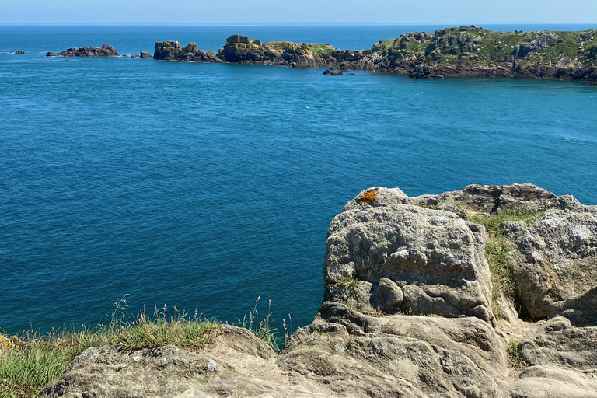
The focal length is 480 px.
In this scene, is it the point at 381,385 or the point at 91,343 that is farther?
the point at 91,343

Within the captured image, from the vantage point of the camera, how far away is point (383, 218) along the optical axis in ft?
70.2

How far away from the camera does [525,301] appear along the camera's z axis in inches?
790

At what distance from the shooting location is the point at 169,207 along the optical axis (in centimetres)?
6438

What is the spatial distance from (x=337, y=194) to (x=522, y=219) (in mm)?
47172

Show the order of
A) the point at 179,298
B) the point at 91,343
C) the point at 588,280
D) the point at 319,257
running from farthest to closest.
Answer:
the point at 319,257 → the point at 179,298 → the point at 588,280 → the point at 91,343

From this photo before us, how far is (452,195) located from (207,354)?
701 inches

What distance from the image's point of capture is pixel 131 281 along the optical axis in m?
48.0

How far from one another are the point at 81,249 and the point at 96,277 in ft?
21.5

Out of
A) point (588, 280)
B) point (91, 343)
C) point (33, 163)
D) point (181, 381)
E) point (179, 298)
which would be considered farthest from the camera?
point (33, 163)

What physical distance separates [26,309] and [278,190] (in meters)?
37.4

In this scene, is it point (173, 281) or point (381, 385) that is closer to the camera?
point (381, 385)

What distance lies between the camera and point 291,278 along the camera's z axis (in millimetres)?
49406

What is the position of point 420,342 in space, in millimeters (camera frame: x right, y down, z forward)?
(3686, 4345, 14547)

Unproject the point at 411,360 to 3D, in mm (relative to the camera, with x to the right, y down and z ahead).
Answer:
(3304, 4711, 14023)

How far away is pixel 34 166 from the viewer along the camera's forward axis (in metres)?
78.3

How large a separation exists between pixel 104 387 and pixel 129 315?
32.1 m

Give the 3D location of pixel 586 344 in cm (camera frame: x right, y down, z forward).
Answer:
(907, 459, 1512)

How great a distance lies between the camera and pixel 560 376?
45.2 ft

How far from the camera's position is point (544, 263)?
20.3 meters

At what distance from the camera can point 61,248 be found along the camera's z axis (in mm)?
53531

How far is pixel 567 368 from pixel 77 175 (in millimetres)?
74754

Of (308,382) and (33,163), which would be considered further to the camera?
(33,163)
